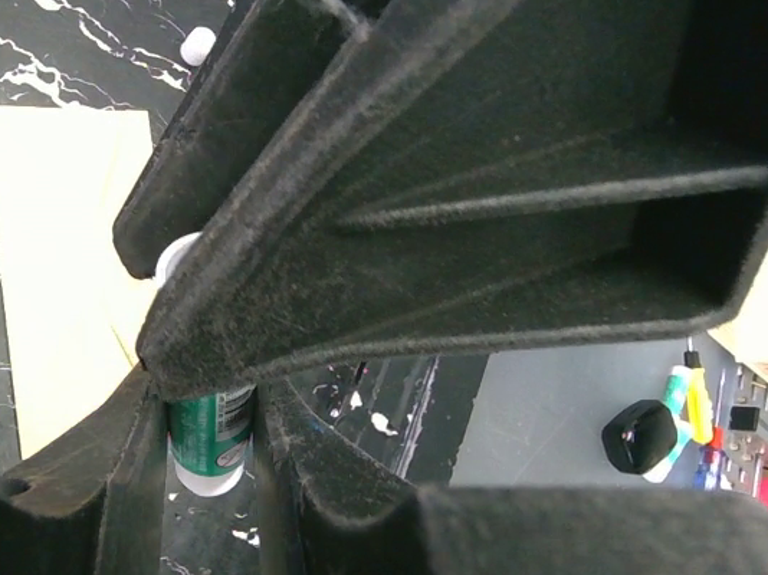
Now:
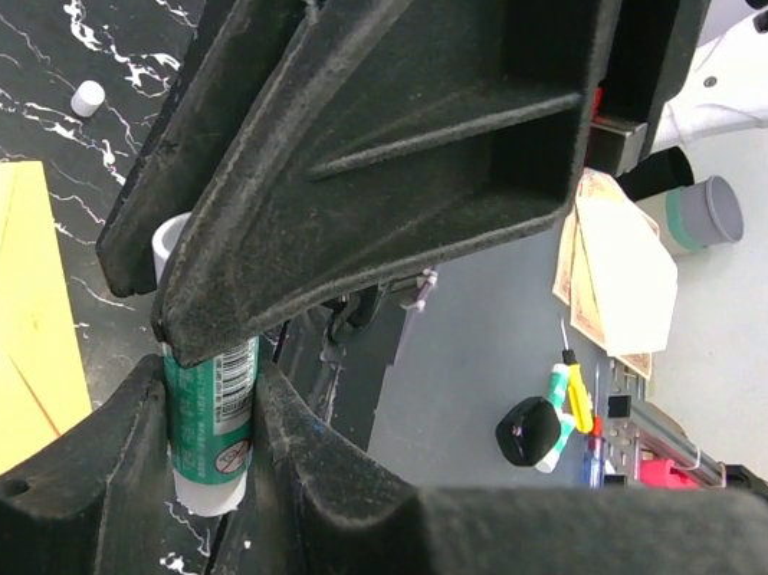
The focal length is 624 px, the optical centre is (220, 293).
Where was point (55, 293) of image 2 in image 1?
hidden
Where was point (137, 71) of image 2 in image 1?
hidden
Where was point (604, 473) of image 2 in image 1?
[720, 489]
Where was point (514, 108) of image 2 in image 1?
moved
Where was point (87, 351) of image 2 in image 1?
hidden
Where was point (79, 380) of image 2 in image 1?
hidden
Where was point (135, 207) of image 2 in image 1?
moved
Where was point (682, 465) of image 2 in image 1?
out of view
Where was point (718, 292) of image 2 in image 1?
out of view
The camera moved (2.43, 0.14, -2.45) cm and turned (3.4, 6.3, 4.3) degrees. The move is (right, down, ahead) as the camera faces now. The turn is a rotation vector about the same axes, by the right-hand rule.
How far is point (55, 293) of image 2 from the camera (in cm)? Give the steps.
Match in image 1: hidden, so can't triangulate
Depth ≈ 44.1 cm
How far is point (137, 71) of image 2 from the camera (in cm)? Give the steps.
Match in image 1: hidden, so can't triangulate
Depth ≈ 52.4 cm
